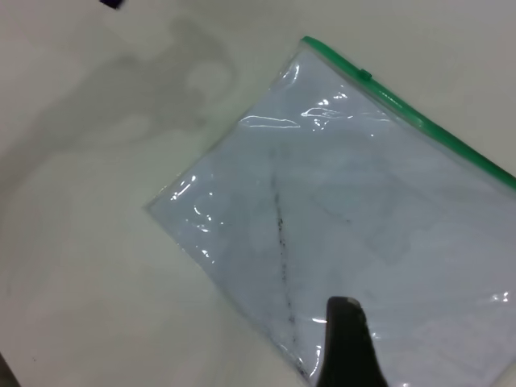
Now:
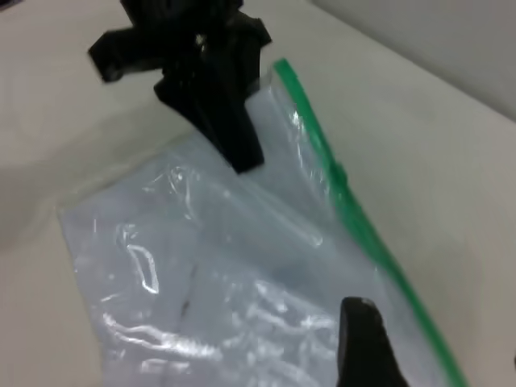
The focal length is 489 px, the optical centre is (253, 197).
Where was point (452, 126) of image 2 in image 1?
[472, 16]
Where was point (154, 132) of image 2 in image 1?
[174, 75]
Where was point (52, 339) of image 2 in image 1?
[121, 280]
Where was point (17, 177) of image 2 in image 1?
[55, 141]
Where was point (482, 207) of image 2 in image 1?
[511, 94]
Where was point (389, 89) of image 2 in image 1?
out of view
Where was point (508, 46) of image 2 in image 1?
out of view
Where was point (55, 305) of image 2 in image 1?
[116, 251]
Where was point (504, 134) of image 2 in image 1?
out of view
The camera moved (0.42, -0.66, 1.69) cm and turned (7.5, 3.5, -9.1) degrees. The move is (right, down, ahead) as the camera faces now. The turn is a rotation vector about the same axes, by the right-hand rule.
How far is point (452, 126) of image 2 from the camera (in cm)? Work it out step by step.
Match in image 1: (472, 16)
Lens distortion: small
With the camera's turn undone = (472, 16) rotated by (-7.5, -3.5, 9.1) degrees = (450, 121)
Shift in y = 121 − 126 = -5 px, too small to triangulate
Estimated depth ≈ 47.5 cm
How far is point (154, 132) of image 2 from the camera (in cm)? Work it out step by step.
Match in image 1: (174, 75)
Lens distortion: small
With the camera's turn undone = (174, 75) rotated by (-7.5, -3.5, 9.1) degrees = (161, 127)
Shift in x = 161 − 154 = 7 px, too small to triangulate
Estimated depth ≈ 51.1 cm
